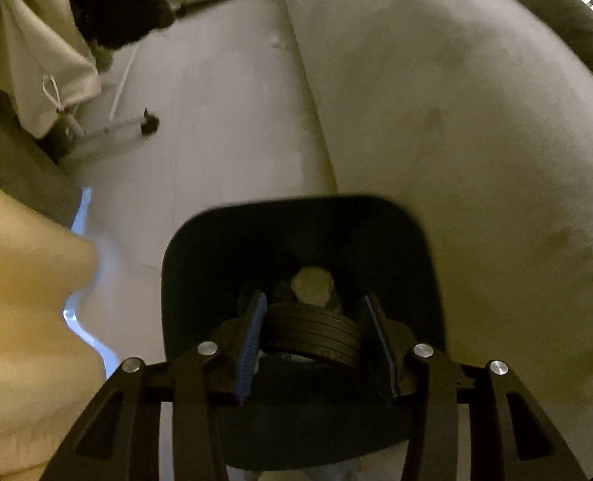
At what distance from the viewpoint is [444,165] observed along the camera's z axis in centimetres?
17.3

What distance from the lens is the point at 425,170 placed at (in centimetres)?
19.4

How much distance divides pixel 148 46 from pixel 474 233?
1035 mm

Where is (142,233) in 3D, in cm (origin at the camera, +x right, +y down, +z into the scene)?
(-31.2, -1.2, 47.4)

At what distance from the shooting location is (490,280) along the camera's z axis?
140mm

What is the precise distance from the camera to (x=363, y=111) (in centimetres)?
28.3

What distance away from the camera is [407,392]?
6.1 cm

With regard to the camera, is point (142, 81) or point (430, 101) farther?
point (142, 81)

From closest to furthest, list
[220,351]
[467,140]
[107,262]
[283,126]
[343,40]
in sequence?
[220,351] → [467,140] → [343,40] → [107,262] → [283,126]

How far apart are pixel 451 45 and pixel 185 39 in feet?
2.859

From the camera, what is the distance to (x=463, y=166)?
154 mm

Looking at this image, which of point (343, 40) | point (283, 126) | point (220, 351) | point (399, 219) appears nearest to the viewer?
point (220, 351)

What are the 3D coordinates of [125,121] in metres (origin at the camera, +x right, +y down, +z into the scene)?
(-0.409, -0.272, 0.486)

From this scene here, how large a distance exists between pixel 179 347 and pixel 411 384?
0.584ft

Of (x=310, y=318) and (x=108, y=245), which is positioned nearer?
(x=310, y=318)

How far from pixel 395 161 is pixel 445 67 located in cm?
10.6

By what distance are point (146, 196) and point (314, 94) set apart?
404mm

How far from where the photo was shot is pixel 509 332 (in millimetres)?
122

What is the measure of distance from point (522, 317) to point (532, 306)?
0.036 ft

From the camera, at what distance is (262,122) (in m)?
0.554

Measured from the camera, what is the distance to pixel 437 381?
0.194 ft

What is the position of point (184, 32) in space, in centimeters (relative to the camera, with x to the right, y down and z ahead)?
(-40.6, -71.1, 65.1)

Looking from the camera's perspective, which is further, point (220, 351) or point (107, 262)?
point (107, 262)
